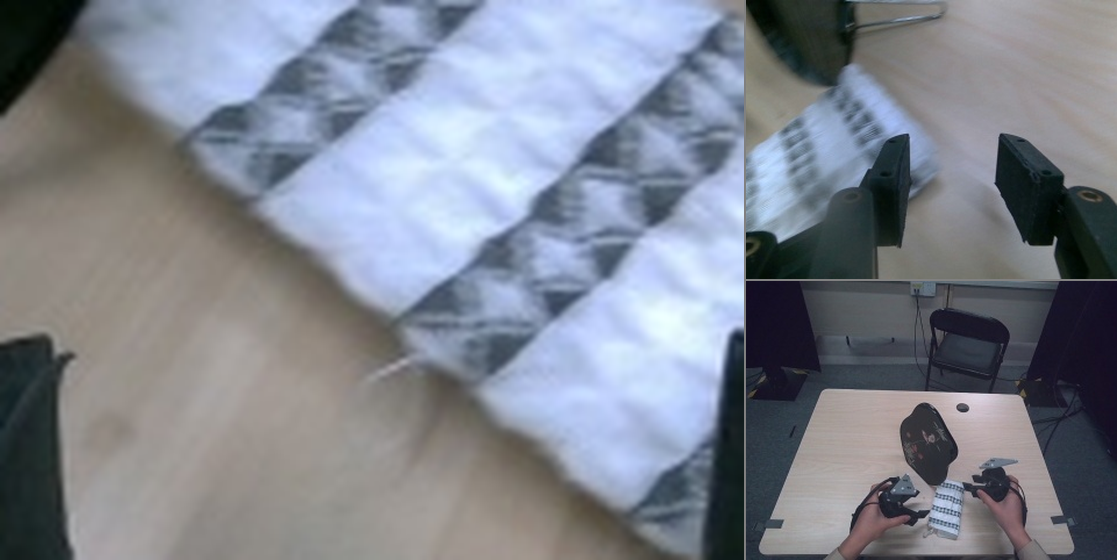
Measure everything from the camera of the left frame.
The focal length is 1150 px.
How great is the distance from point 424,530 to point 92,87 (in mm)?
85

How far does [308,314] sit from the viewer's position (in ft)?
0.52

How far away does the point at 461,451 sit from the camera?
0.15m

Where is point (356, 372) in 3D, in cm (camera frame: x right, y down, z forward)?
(-0.3, 1.3, 15.5)

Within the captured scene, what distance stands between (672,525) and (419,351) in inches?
1.57

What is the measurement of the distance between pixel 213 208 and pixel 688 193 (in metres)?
0.07

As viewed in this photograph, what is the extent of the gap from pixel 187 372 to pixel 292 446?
0.057 ft

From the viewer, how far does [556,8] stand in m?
0.18

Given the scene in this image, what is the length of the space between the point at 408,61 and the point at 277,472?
2.45 inches

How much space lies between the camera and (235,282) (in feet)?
0.53

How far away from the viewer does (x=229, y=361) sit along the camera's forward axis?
15.3cm

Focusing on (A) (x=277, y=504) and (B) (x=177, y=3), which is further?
(B) (x=177, y=3)

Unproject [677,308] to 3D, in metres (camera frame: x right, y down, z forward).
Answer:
(0.040, 0.004, 0.155)

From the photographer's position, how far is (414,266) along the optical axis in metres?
0.15

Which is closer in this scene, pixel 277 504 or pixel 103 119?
pixel 277 504

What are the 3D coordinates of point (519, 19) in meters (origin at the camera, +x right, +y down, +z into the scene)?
(0.021, -0.039, 0.175)

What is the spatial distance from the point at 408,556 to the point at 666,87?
8.1 centimetres

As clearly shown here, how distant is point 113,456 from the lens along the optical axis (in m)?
0.14

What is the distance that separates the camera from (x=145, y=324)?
0.505 feet

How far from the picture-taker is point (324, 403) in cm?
15.2
